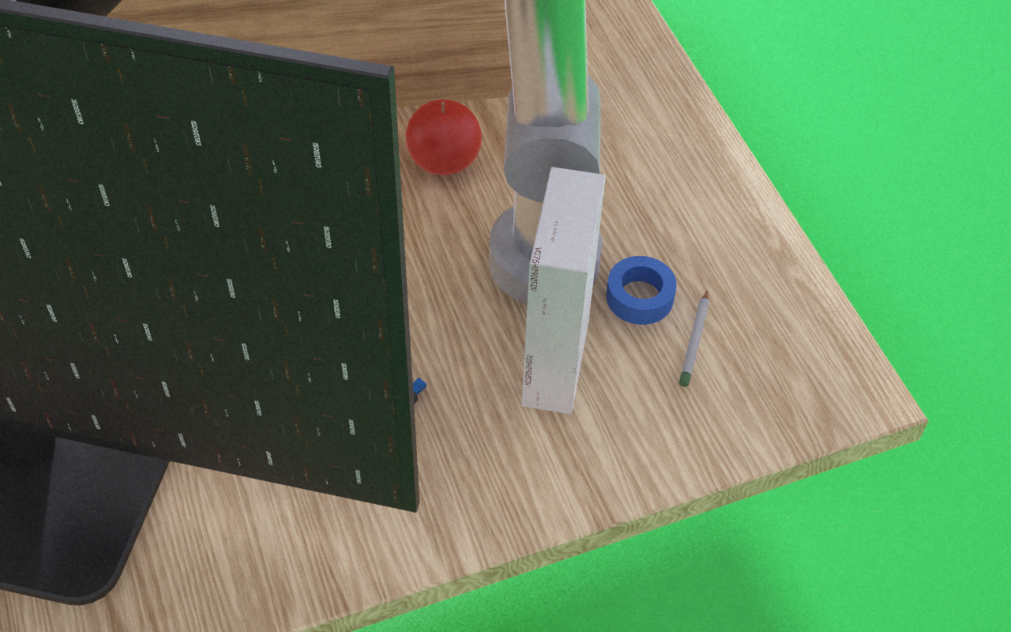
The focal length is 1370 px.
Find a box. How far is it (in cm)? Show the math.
Pixel: (561, 288)
Opposite edges: (528, 286), (591, 294)
Size in the image = √((591 - 528)² + (294 - 286)²) = 64 px
Physical size ≈ 4.1 cm
Distance = focal length × physical size / size in the image = 1370 × 4.1 / 64 = 87.8 cm
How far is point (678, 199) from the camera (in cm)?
113.2
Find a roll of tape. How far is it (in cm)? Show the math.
Pixel: (637, 306)
Opposite edges: (608, 284), (675, 295)
Size in the image = √((675 - 608)² + (295 - 284)²) = 68 px
Physical size ≈ 5.2 cm
Distance = focal length × physical size / size in the image = 1370 × 5.2 / 68 = 104.8 cm
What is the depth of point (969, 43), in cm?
232.6
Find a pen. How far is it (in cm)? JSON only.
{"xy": [694, 340], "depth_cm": 103.7}
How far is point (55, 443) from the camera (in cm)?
96.9
